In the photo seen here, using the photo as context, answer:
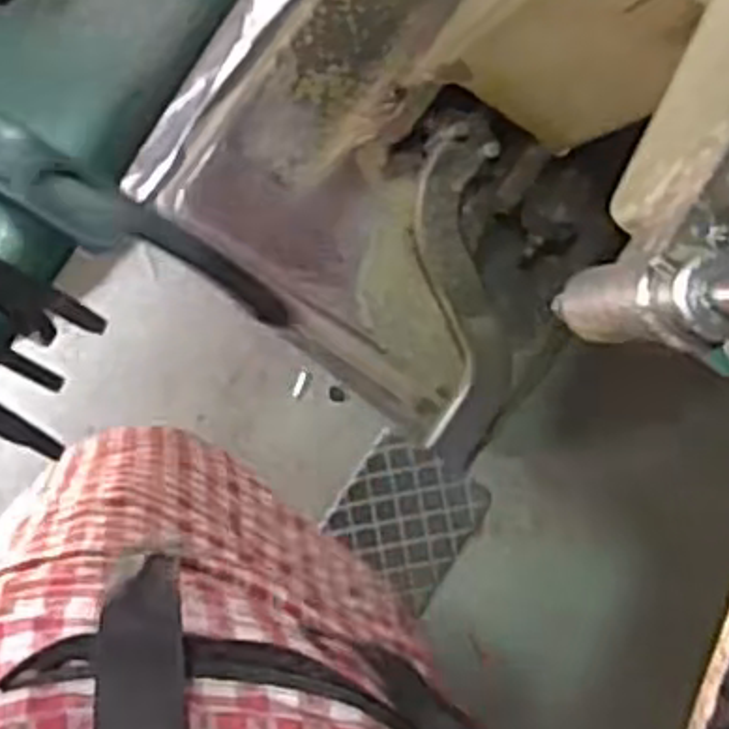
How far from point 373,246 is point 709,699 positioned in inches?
26.93

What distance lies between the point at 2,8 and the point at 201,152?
0.715 meters

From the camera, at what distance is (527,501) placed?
4.524 ft

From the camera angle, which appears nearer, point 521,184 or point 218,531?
point 218,531

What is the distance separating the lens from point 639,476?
128.3cm

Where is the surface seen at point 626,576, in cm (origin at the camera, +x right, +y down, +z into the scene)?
(27.9, 22.4, 131.6)

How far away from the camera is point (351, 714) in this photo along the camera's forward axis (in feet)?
1.385

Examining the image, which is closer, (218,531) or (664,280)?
(664,280)

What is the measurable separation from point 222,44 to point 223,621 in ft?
2.775

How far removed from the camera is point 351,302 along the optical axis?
48.17 inches

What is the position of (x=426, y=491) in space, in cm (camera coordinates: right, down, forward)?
(5.8, 12.3, 116.1)

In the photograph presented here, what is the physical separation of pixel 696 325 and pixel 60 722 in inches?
10.81

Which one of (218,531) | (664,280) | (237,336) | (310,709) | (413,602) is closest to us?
(310,709)

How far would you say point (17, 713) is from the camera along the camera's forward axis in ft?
1.271

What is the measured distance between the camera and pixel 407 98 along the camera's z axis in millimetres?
1124

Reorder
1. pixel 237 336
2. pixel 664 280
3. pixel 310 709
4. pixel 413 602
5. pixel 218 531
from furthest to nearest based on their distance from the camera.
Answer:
pixel 237 336, pixel 413 602, pixel 218 531, pixel 664 280, pixel 310 709

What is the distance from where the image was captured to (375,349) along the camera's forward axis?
123.6 centimetres

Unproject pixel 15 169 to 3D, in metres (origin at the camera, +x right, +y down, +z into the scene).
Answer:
(-0.127, -0.071, 0.397)

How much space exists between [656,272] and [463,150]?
69.1 cm

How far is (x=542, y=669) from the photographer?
4.563 ft

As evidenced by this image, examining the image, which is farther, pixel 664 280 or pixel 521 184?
pixel 521 184

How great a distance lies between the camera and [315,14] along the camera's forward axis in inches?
47.28

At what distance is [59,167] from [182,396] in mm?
895
